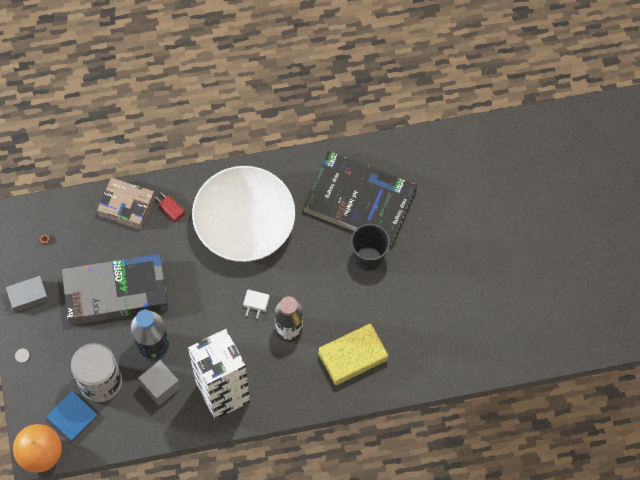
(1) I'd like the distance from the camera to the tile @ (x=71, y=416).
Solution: Approx. 259 cm
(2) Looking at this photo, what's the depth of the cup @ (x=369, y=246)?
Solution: Approx. 271 cm
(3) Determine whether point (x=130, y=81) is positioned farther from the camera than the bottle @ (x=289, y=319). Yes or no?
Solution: Yes
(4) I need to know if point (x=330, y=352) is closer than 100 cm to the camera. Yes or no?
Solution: No
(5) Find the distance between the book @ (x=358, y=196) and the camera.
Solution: Approx. 272 cm
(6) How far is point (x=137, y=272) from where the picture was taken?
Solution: Approx. 266 cm
